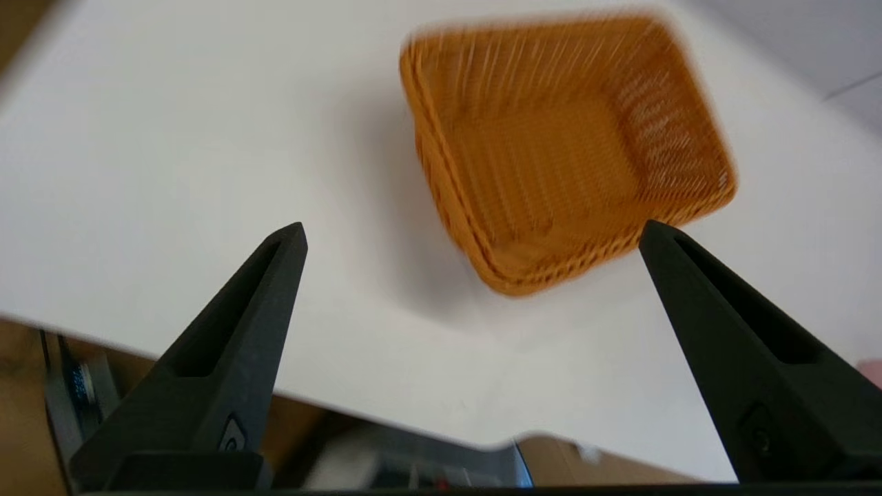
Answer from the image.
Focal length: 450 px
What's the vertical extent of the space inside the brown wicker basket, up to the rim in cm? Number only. 8
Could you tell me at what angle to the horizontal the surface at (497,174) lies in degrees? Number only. 1
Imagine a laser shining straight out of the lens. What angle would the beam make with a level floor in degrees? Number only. 66
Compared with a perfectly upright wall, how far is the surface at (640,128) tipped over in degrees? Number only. 11
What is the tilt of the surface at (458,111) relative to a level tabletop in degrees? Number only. 66
